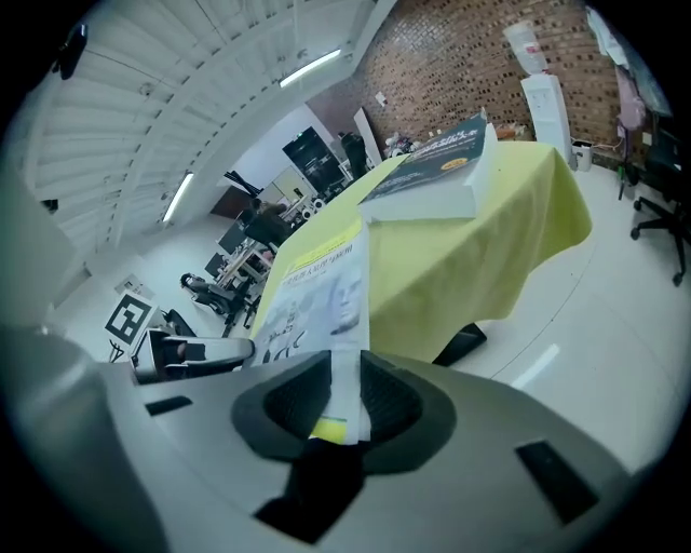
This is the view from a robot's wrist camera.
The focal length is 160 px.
* **lens-to-spot at pixel (311, 145) distance (cm):** 640.1
* **depth reading for the spot at pixel (378, 340) (cm):** 16.3
* **the spot at pixel (434, 241) depth from viewpoint (cm):** 15.7
* **lens-to-spot at pixel (451, 358) distance (cm):** 63.0
* **farther object (the spot at pixel (396, 232) | the spot at pixel (420, 256)):** spot at pixel (396, 232)
